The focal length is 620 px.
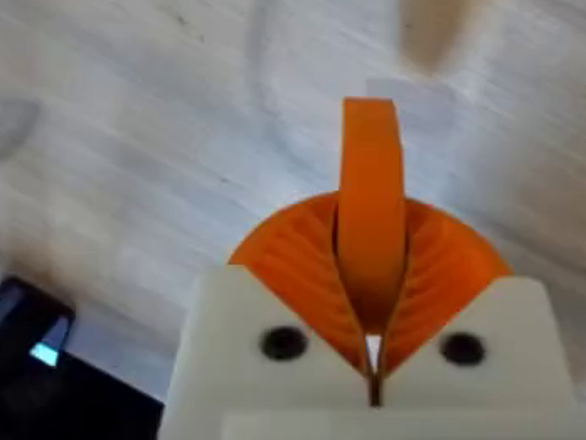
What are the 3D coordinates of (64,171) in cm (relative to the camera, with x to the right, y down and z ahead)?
(-11.3, -2.5, 32.2)

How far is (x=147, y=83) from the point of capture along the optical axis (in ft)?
0.921

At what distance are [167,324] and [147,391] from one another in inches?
2.44

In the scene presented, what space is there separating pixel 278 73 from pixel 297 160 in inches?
1.63

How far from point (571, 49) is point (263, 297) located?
16.3 cm

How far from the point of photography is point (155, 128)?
29.3cm

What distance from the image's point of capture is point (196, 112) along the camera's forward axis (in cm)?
28.1

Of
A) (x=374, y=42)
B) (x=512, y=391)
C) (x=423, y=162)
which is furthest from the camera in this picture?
(x=423, y=162)

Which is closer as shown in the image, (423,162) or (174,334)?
(423,162)

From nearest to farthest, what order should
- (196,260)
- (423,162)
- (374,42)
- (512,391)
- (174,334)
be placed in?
(512,391) < (374,42) < (423,162) < (196,260) < (174,334)

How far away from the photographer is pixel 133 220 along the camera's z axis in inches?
12.84

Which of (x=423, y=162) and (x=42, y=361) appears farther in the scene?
(x=42, y=361)

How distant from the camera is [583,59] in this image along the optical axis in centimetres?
22.0

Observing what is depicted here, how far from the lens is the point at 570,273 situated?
26.9 cm

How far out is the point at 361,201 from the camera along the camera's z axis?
151 millimetres

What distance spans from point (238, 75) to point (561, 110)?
13.5 centimetres

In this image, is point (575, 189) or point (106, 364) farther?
point (106, 364)

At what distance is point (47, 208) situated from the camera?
1.112 feet

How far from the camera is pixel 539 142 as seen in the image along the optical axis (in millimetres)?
242

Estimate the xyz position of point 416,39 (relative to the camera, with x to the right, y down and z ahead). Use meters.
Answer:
(0.048, -0.071, 0.234)

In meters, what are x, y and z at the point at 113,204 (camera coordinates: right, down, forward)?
(-0.090, -0.008, 0.324)

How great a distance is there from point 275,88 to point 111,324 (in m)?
0.185

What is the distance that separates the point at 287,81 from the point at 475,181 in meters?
0.091
